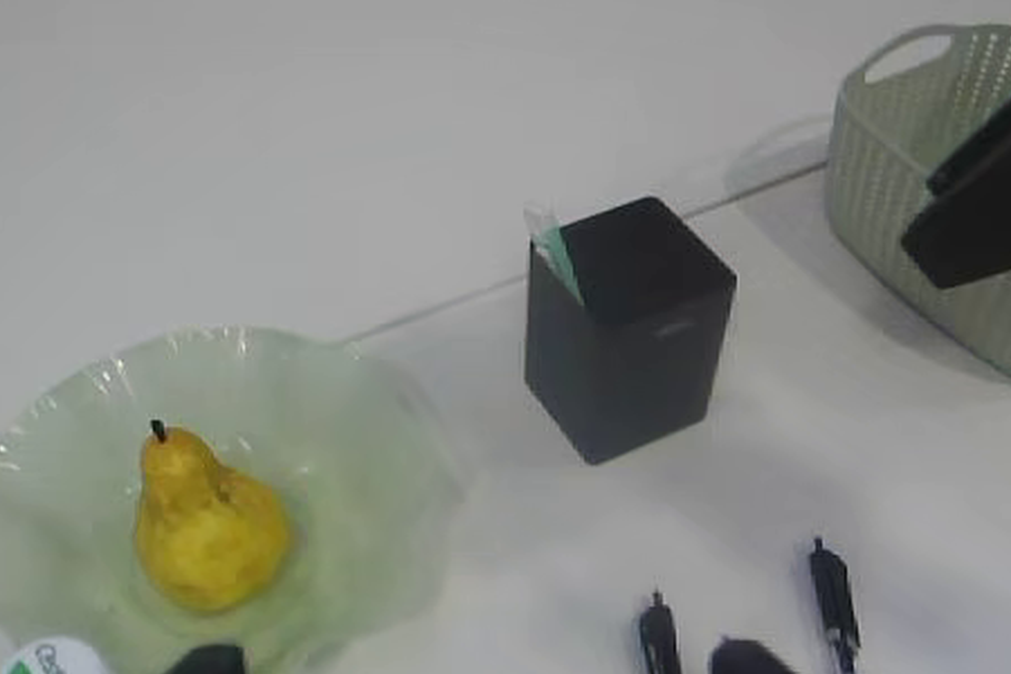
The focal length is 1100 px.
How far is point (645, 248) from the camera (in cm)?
52.8
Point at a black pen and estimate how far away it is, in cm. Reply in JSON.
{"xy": [659, 630], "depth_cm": 50.6}
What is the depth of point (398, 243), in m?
0.694
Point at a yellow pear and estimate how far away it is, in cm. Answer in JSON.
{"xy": [214, 533], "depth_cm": 48.6}
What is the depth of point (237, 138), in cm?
76.7
